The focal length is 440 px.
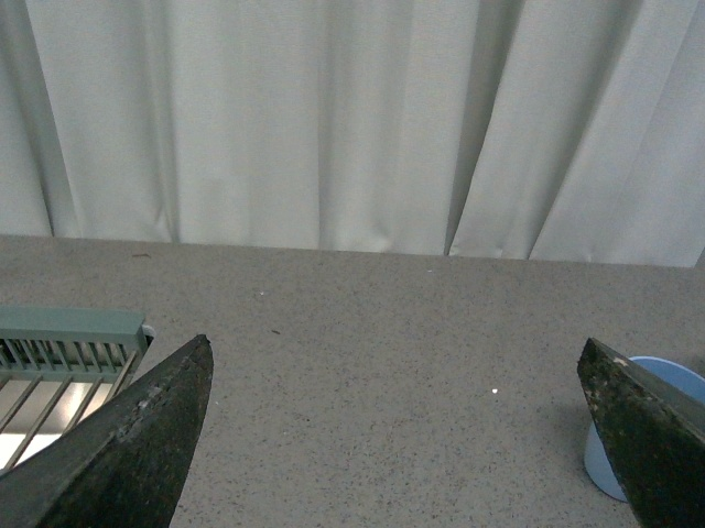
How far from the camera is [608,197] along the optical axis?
1.983 ft

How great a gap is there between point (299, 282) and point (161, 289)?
0.578 feet

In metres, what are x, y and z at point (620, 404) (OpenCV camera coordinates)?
(0.052, 0.026, 0.085)

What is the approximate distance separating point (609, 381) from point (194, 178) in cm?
60.2

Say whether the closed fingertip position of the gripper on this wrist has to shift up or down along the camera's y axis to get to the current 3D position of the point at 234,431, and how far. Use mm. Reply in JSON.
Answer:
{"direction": "down", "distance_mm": 123}

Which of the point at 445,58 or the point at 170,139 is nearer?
the point at 445,58

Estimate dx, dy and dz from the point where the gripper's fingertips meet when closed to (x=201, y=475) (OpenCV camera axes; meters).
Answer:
(-0.133, 0.147, 0.256)

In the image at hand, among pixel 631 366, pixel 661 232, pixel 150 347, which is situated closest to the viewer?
pixel 631 366

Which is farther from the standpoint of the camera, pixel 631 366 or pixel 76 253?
pixel 76 253

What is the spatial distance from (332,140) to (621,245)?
46.8 cm

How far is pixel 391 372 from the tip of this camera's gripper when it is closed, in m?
0.375

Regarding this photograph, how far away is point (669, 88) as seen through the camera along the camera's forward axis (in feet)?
1.773

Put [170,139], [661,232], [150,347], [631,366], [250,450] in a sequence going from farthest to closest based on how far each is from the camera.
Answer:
[661,232]
[170,139]
[150,347]
[250,450]
[631,366]

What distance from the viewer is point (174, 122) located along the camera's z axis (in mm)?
562

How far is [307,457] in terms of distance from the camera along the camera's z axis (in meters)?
0.377

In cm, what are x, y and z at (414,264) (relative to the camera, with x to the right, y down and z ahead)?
(9.1, -0.9, 64.2)

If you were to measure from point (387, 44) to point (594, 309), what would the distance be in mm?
429

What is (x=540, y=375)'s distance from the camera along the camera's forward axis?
0.474m

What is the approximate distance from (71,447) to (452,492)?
0.356 meters

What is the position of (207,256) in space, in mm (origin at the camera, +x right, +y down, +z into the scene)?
(-207, -20, 628)

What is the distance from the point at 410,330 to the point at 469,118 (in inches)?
11.08

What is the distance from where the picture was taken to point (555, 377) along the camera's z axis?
474mm

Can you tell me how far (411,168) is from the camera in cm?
58.5

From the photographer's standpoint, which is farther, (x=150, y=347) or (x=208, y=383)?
(x=150, y=347)

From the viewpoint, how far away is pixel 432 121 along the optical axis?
21.58 inches

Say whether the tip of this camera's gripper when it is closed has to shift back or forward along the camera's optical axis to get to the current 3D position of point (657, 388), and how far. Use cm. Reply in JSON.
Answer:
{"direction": "back", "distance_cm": 2.2}

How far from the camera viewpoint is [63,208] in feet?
2.138
